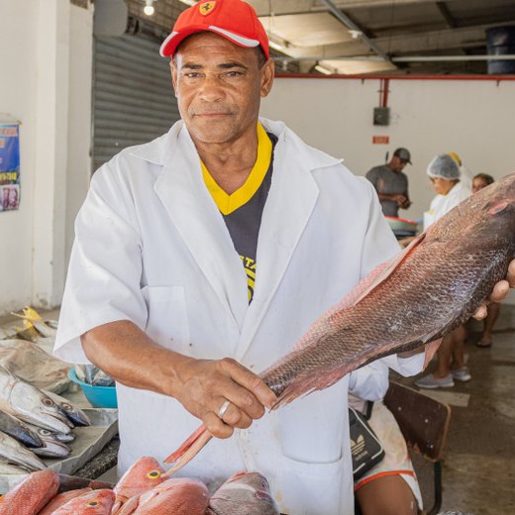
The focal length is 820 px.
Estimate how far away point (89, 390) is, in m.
2.91
